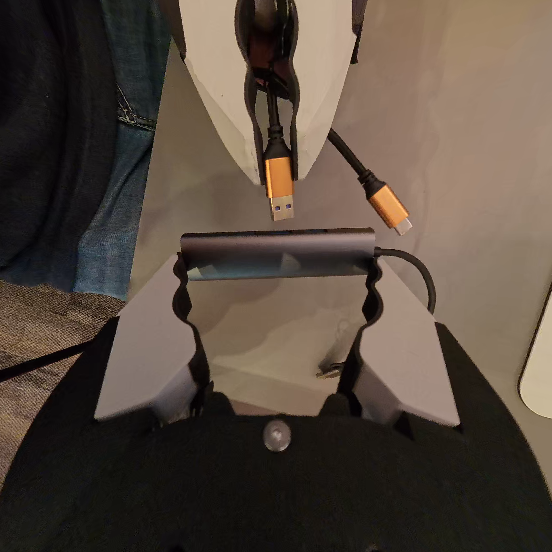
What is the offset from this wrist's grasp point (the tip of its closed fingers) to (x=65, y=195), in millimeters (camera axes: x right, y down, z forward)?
(-224, -71, 93)

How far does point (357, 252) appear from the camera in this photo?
5.24 inches

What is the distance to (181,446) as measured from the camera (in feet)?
0.16

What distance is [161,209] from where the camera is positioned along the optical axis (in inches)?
9.73

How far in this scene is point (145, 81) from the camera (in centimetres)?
25.4

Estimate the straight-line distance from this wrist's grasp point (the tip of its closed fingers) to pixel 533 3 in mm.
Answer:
309

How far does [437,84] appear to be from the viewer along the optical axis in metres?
0.21

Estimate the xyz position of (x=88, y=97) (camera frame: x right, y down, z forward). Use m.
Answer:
(-0.187, -0.177, 0.230)

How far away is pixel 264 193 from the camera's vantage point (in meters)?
0.23

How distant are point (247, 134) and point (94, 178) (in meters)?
0.25

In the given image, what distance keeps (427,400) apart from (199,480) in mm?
57

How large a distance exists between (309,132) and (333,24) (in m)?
0.04

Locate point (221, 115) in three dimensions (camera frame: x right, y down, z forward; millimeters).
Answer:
(-23, -69, 100)

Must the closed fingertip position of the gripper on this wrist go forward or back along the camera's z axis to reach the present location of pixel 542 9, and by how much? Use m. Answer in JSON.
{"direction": "forward", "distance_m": 0.043}

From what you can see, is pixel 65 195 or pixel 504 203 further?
pixel 65 195

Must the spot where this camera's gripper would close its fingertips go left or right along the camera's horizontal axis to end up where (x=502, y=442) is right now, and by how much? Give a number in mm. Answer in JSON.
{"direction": "right", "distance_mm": 51}

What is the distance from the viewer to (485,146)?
21.0 cm

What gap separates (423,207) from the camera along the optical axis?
0.724 feet

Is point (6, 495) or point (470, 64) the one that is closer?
point (6, 495)

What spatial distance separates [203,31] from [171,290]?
0.10m

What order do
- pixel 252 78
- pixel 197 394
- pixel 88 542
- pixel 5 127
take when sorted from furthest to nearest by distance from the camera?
pixel 5 127
pixel 252 78
pixel 197 394
pixel 88 542

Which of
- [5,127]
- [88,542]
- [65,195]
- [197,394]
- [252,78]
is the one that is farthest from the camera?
[65,195]

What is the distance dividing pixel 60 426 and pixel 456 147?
0.31 metres

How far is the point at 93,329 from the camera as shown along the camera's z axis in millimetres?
1059

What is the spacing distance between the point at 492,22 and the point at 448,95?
0.212 ft

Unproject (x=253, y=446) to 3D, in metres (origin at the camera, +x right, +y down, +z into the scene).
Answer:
(-0.005, 0.035, 0.048)

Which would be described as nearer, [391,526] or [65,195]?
[391,526]
